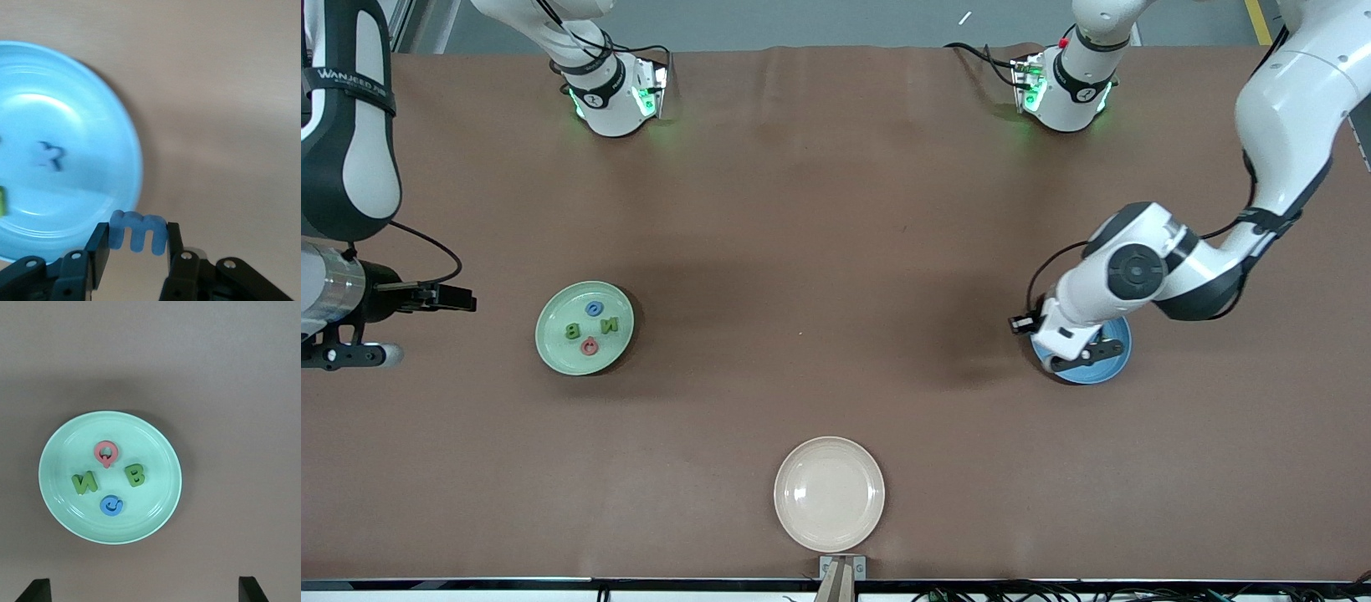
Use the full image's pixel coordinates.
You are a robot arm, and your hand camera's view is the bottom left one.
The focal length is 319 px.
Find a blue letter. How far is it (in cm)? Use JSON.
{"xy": [112, 505], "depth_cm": 47.2}
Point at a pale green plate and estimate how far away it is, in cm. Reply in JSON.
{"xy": [62, 453], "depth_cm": 44.5}
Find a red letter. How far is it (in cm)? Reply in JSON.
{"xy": [105, 453], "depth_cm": 44.9}
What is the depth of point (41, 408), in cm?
43.2
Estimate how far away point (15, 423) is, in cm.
43.8
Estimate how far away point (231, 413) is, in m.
0.44
